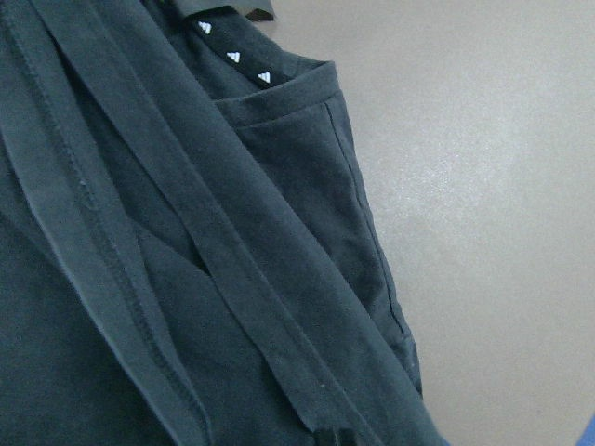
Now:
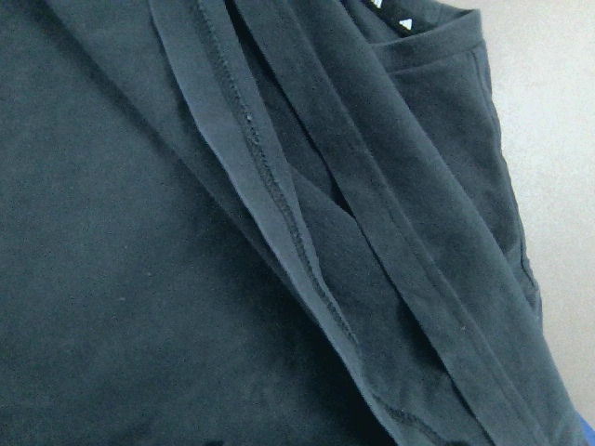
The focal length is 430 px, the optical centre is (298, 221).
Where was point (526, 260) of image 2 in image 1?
[397, 306]
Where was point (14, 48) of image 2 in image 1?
out of view
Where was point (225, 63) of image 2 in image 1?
[58, 128]
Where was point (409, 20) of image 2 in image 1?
[267, 74]
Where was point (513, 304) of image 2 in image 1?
[374, 356]
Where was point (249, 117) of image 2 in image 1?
[83, 182]
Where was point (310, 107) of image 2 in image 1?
[159, 165]
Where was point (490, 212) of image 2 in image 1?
[353, 260]
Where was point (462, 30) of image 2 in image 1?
[314, 82]
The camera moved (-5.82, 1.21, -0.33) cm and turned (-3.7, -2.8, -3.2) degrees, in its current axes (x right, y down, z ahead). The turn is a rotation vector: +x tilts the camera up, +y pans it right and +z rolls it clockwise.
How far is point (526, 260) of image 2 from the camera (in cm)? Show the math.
Match in image 1: (397, 306)
Lens distortion: small
Without the rotation = (397, 306) rotated by (3.7, 2.8, 3.2) degrees = (414, 284)
Parallax in x = 414 − 526 = -112 px
Pixels from centre = 414 − 298 = 116 px
Depth = (focal length × move right − pixels from centre × move ahead) ÷ parallax = (430 × (-5.82) − 116 × (-0.33)) ÷ (-112) = (-2502.6 − (-38.28)) ÷ (-112) = -2464.32 ÷ (-112) = 22.0 cm
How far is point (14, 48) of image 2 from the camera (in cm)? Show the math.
Match in image 1: out of view, so can't triangulate
Depth by eye ≈ 18.7 cm
